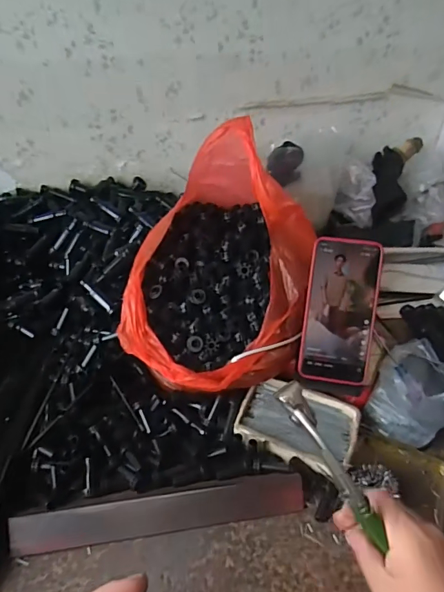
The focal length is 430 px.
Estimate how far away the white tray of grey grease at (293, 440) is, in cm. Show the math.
Opposite edges: (242, 401), (354, 449)
Real size parallel to the image plane ≈ 13.8 cm
Apparent size = √((354 − 242)² + (449 − 401)²) = 122 px
Depth = focal length × real size ÷ apparent size = 430 × 13.8 ÷ 122 = 48.6 cm
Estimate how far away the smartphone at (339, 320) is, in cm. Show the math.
Opposite edges: (350, 240), (331, 382)
Real size parallel to the image plane ≈ 16.5 cm
Apparent size = √((350 − 331)² + (382 − 240)²) = 143 px
Depth = focal length × real size ÷ apparent size = 430 × 16.5 ÷ 143 = 49.6 cm
